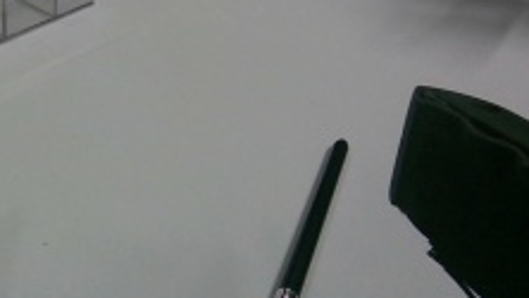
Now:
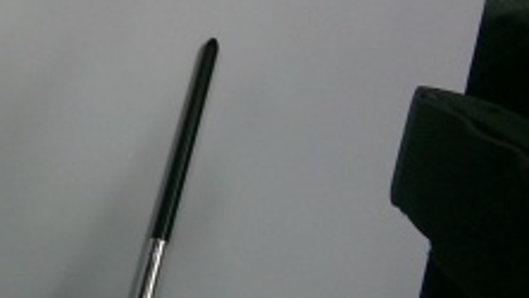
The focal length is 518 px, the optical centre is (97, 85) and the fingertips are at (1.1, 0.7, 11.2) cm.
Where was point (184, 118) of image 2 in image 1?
[314, 197]
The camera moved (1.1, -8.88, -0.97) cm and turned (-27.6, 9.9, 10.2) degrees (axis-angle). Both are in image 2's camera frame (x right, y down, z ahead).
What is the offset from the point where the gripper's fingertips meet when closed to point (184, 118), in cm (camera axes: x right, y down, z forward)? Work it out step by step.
Same point in image 1: (314, 197)
Lens distortion: small
Without the rotation = (314, 197) rotated by (27.6, -9.9, -10.2) degrees = (212, -88)
Parallax in y = -88 - 118 = -206 px
Pixels from centre = -88 - 85 = -173 px
Depth = (focal length · move down - pixels from centre · move ahead) / parallax = (518 · (-8.88) - (-173) · (-0.97)) / (-206) = (-4599.84 - 167.81) / (-206) = -4767.65 / (-206) = 23.1 cm
Right of the camera = (x - centre x) · depth / focal length = (184 - 97) · 23.1 / 518 = 3.9 cm
Down from the camera = (y - centre y) · depth / focal length = (118 - 85) · 23.1 / 518 = 1.5 cm
From the fingertips = (right, down, depth) - fingertips = (3.9, 1.5, 23.1) - (1.1, 0.7, 11.2) = (2.8, 0.8, 11.9) cm
Is that point where the fingertips would close? no
